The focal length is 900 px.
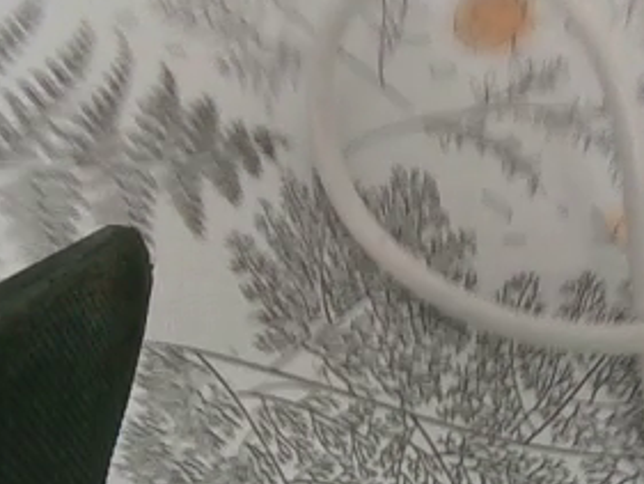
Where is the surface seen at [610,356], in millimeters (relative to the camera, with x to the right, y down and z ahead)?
(69, 27, 213)

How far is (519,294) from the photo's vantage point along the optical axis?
0.22m

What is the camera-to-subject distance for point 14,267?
0.769 ft

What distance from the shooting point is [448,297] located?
0.712 feet

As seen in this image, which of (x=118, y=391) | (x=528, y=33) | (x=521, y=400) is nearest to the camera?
(x=118, y=391)

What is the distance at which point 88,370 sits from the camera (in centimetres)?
13.0

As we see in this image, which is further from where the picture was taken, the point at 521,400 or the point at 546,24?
the point at 546,24

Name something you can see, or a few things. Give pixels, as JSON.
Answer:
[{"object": "looping white cable", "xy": [468, 280]}]

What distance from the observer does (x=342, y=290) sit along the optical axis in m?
0.23

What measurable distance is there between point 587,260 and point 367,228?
0.181ft

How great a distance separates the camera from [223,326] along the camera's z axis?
226mm

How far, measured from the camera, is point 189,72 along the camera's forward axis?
243mm

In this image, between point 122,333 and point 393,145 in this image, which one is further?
point 393,145

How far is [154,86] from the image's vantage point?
243 mm

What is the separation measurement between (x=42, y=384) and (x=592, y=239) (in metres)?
0.15

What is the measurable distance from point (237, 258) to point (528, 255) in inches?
2.85

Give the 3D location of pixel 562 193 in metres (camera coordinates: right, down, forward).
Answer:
(0.061, -0.012, 0.225)

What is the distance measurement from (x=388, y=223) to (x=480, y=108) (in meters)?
0.04
